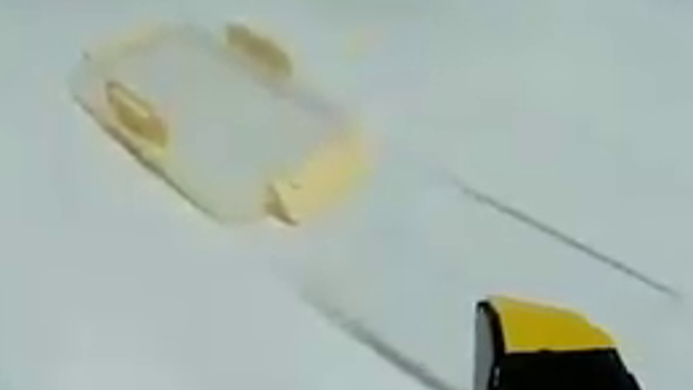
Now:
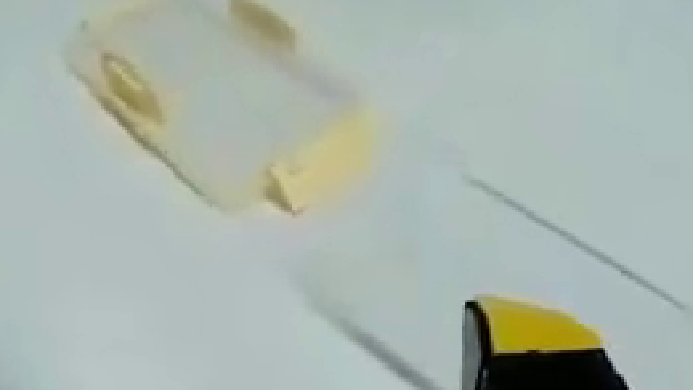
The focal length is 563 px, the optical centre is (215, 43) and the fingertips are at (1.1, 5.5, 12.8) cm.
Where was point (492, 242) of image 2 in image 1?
[489, 247]
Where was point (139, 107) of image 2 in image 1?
[143, 132]
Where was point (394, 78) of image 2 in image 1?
[383, 99]
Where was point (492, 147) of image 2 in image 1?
[484, 158]
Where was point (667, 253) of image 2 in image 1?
[663, 251]
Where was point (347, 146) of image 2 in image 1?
[342, 162]
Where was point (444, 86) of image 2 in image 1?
[434, 103]
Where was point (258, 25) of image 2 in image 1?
[255, 53]
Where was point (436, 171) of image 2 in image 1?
[430, 183]
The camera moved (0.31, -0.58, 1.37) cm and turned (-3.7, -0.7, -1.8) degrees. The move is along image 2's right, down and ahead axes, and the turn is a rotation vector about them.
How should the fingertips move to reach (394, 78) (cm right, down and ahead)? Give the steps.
Same point in image 1: (383, 99)
Lens distortion: too large to triangulate
Estimated depth ≈ 33.8 cm
Right of the camera ≈ 11.1 cm
Down from the camera ≈ 2.2 cm
Offset = (right, down, depth) - fingertips = (11.1, 2.2, 33.8) - (1.1, 5.5, 12.8) = (10.0, -3.3, 21.0) cm
Would closing now pinch that exact spot? no
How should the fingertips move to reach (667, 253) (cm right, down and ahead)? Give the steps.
Same point in image 1: (663, 251)
Lens distortion: large, but it mostly cancels out here
Corrected for the turn = (663, 251) rotated by (3.7, 0.7, 1.8) degrees = (658, 226)
Parallax in y = 226 - 253 = -27 px
Pixels from centre = 226 - 43 = 183 px
Depth = (focal length · move down - pixels from centre · move ahead) / parallax = (563 · (-0.58) - 183 · 1.37) / (-27) = (-326.54 - 250.71) / (-27) = -577.25 / (-27) = 21.4 cm
Right of the camera ≈ 24.4 cm
Down from the camera ≈ 11.3 cm
Offset = (right, down, depth) - fingertips = (24.4, 11.3, 21.4) - (1.1, 5.5, 12.8) = (23.3, 5.8, 8.6) cm
Would closing now pinch that exact spot? no
